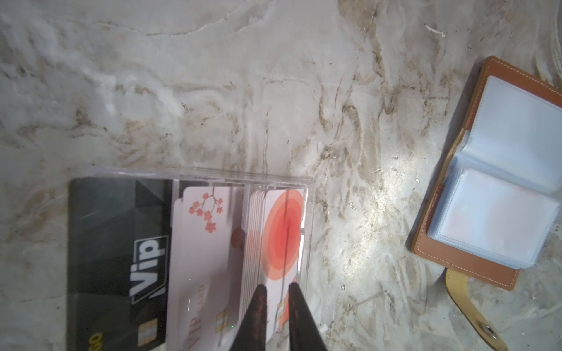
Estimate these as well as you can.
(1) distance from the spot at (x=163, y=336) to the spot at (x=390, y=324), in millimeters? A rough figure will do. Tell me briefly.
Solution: Somewhere around 176 millimeters.
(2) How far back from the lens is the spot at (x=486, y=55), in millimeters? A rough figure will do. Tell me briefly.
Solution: It's roughly 160 millimeters from the lens.
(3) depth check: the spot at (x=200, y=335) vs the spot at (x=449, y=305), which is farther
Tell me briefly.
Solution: The spot at (x=449, y=305) is the more distant one.
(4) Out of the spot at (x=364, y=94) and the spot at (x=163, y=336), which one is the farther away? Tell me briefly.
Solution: The spot at (x=364, y=94) is more distant.
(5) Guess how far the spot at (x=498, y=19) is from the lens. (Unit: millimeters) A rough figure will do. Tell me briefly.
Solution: 159 millimeters or so.
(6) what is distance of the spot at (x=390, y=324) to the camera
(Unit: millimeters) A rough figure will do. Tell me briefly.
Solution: It's about 171 millimeters away.
